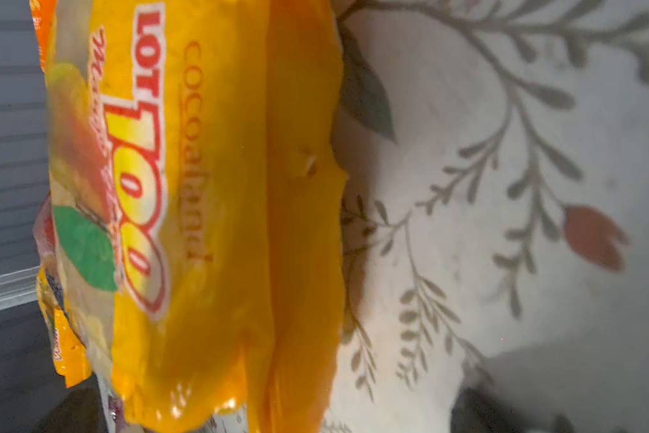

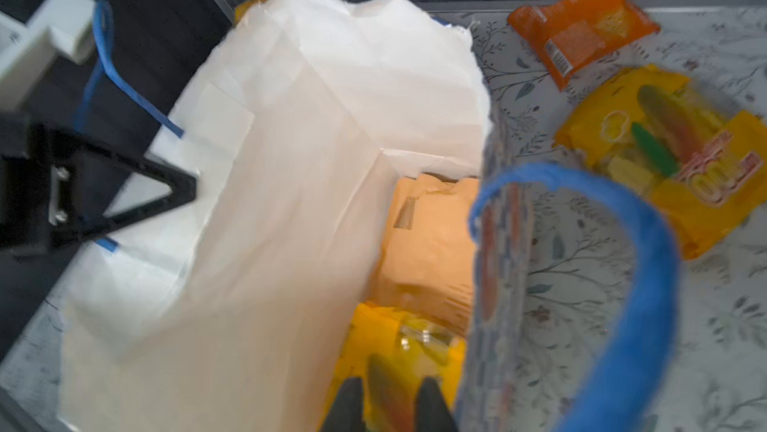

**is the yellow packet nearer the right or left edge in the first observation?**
left

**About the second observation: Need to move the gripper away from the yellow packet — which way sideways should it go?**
left

